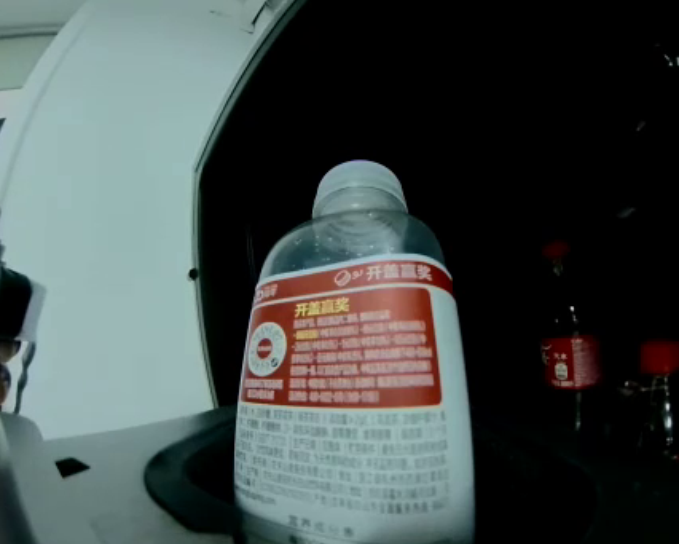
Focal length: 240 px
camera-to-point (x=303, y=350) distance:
7.0 cm.
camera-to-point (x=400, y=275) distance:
6.9 cm.
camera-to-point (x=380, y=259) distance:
7.3 cm.
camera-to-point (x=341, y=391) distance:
6.0 cm.
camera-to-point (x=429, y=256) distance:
7.4 cm.
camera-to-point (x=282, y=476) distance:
5.3 cm.
